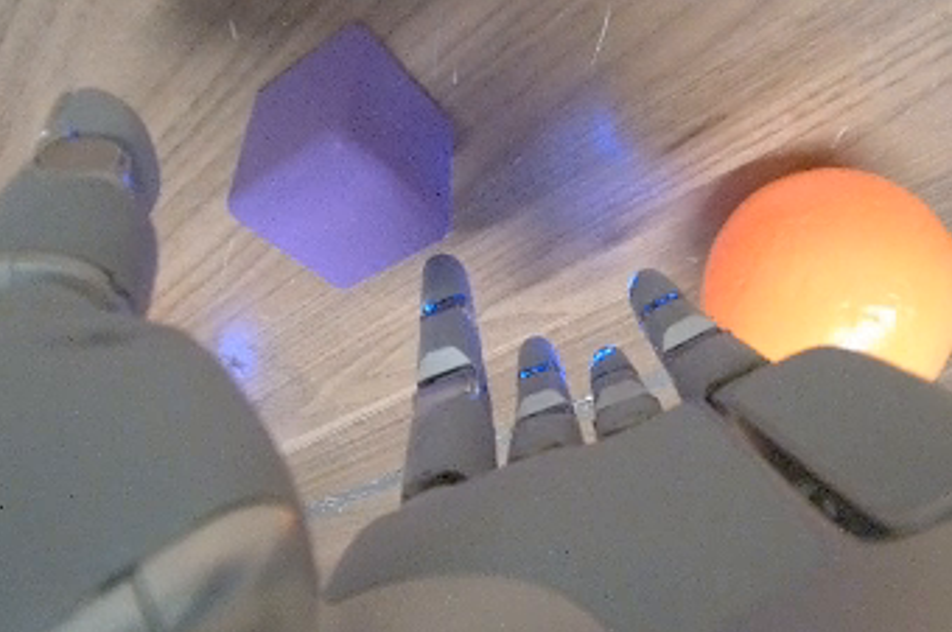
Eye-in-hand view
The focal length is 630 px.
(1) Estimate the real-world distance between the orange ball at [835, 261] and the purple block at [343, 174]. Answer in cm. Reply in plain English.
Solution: About 12.7 cm.
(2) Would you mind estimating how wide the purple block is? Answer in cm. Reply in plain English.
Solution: Around 5.3 cm, I'd say.
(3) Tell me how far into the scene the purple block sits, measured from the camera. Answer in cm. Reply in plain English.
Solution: Around 14.4 cm.
